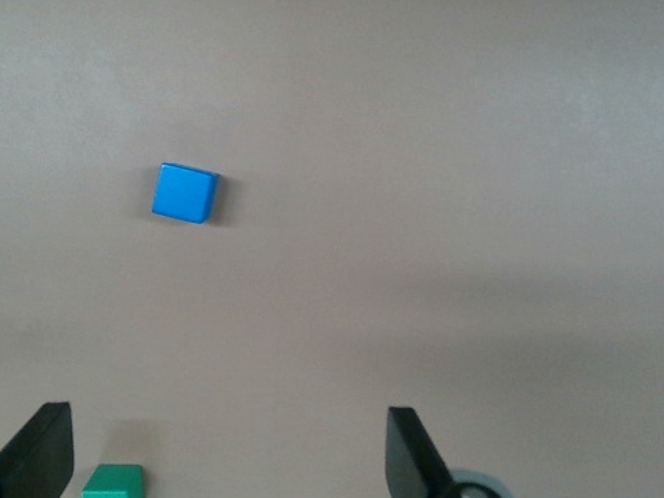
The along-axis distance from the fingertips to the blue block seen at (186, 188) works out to 35 cm.
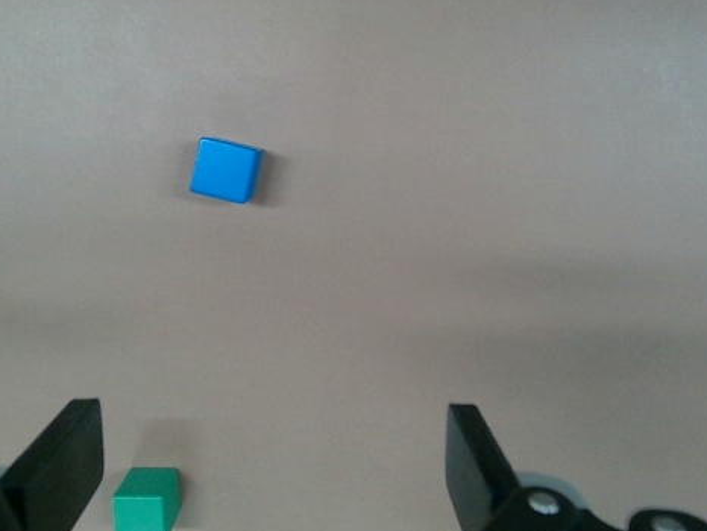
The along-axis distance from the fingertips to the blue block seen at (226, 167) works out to 35 cm.
